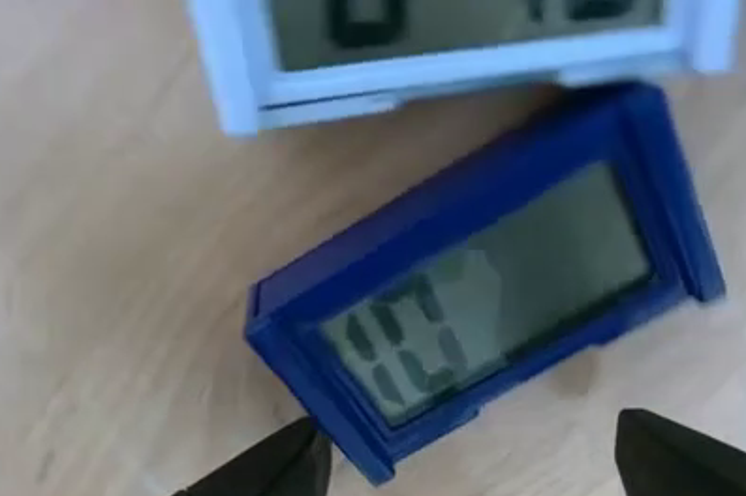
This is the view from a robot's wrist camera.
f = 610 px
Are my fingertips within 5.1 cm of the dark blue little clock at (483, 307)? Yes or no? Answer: yes
